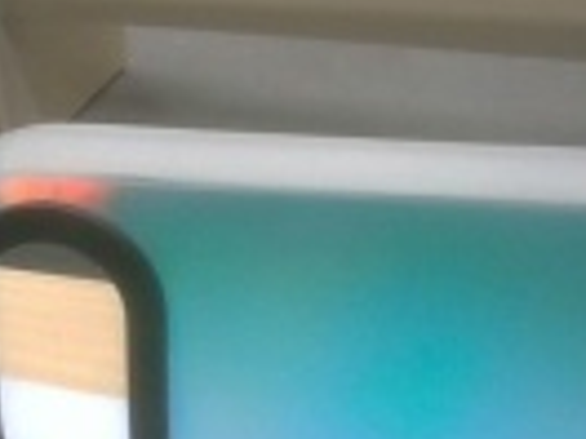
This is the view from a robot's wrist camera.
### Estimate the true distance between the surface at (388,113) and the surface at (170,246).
2.04 m.

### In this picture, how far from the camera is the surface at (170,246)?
0.07 m.

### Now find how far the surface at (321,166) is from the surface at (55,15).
1.67 m.

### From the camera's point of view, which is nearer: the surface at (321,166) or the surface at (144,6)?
The surface at (321,166).

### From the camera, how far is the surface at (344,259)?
0.07 m.

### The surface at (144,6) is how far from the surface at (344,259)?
1.60 m.

